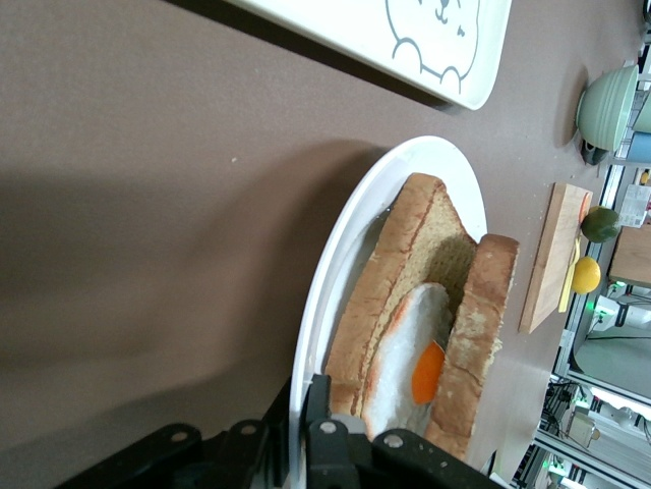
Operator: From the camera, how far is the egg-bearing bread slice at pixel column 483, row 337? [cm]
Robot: around 17.1 centimetres
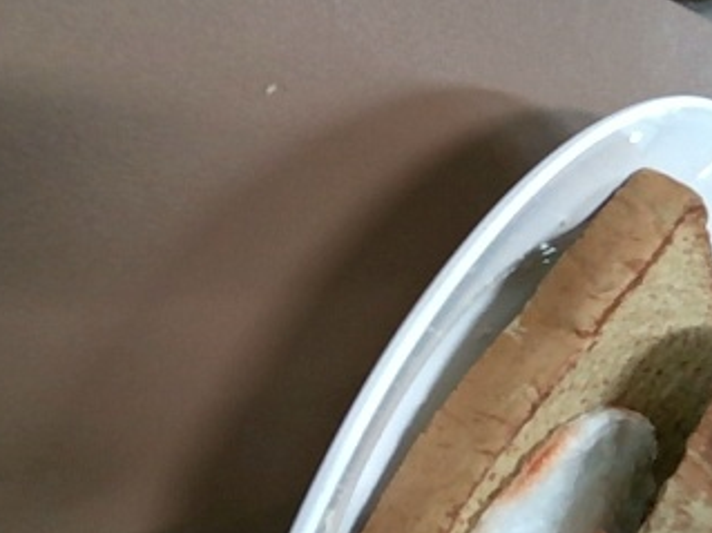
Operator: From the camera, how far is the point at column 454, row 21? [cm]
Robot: around 17.2 centimetres
